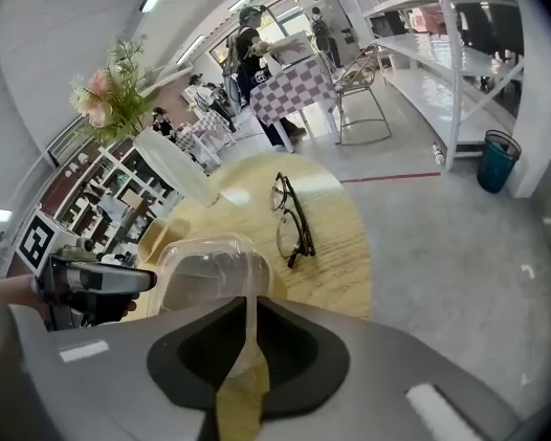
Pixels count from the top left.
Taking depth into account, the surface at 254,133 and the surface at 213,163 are 97.0 cm apart.
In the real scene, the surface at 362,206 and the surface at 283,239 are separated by 94.2 cm, point to point.
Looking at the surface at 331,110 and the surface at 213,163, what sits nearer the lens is the surface at 331,110.
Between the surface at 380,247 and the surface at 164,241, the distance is 94.9 cm.
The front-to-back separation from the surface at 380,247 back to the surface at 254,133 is 192.8 cm.
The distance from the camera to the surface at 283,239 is 19.8 cm.
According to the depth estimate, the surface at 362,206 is 95.9 cm from the camera.
